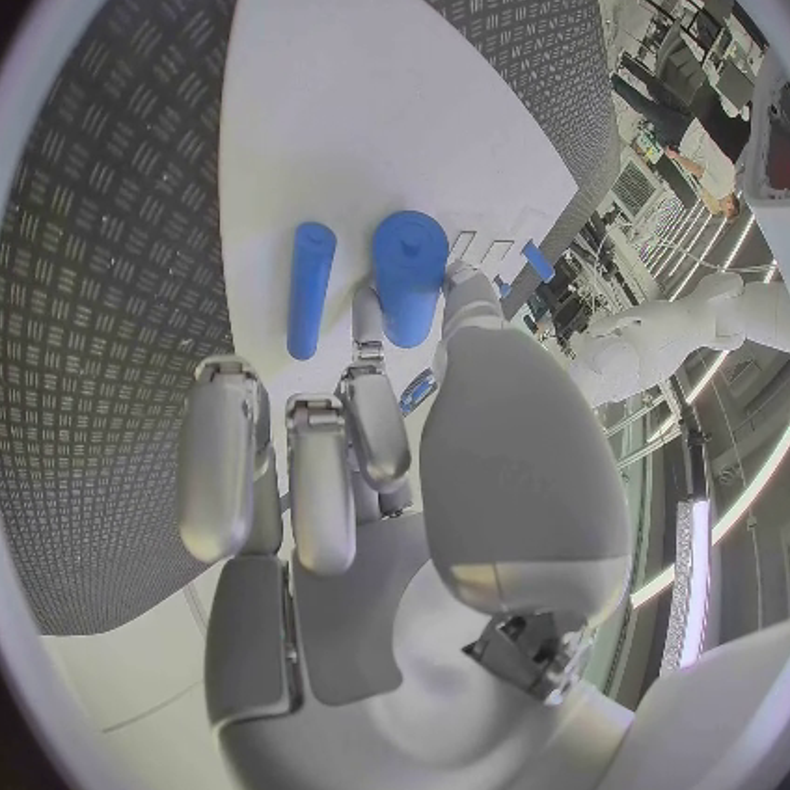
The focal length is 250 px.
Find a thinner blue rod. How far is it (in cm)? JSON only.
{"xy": [312, 287], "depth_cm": 8.1}
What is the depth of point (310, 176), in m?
0.068
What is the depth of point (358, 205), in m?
0.090
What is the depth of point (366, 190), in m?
0.087
